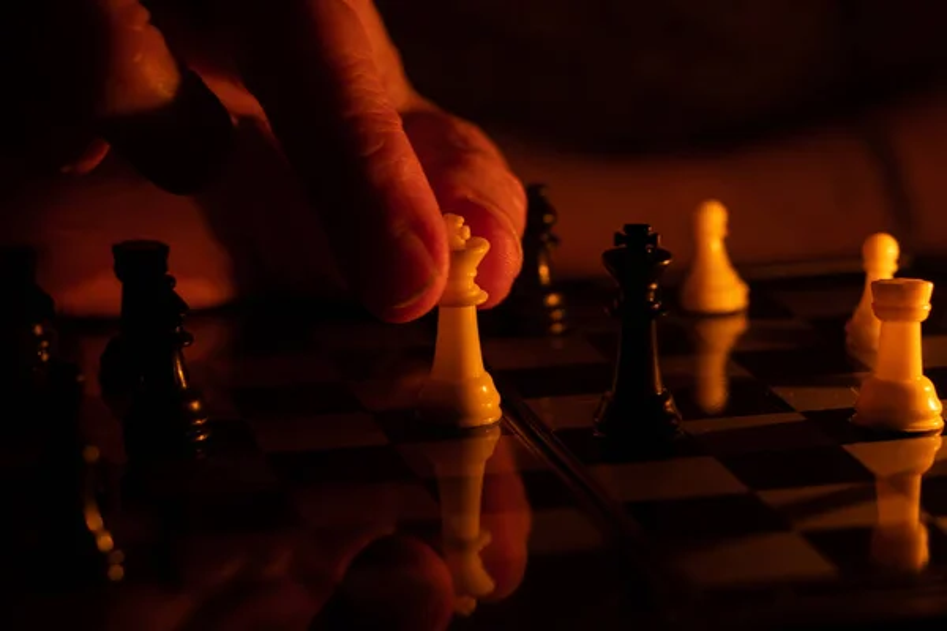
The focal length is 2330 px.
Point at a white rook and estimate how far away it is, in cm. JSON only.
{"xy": [900, 362], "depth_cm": 49.0}
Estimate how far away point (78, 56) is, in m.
0.49
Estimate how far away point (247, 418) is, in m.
0.50
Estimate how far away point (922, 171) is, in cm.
68.0
